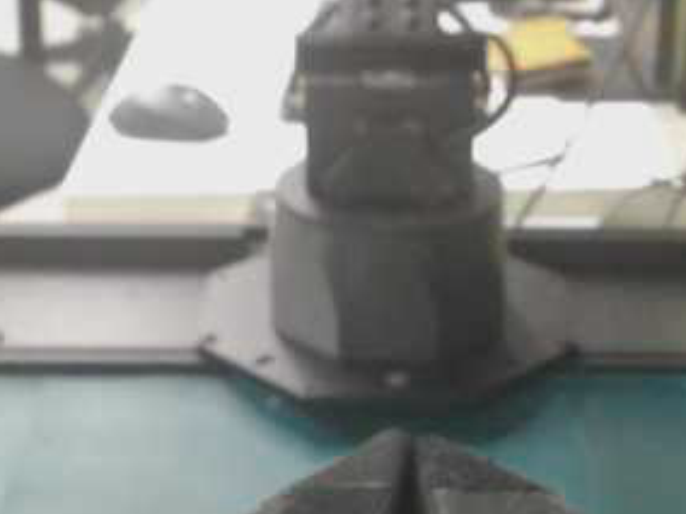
The camera depth at pixel <189, 138> is 1.177 m.
Measured from the camera, pixel <600, 302> is 0.784 m away.
Pixel <44, 138> has a depth from the camera of 1.545 m.
The distance from pixel <167, 44> to pixel <675, 254> is 0.650 m.
Looking at pixel <585, 283> and pixel <167, 44>, what sits nearer the lens is pixel <585, 283>.
The Euclidean distance from pixel <612, 430> to pixel <600, 302> measures 0.130 m.
In the real scene, pixel <189, 138> and pixel <44, 138> are separated by 0.409 m, point to point.
The distance from the camera to pixel <612, 430> comes out to 0.665 m.
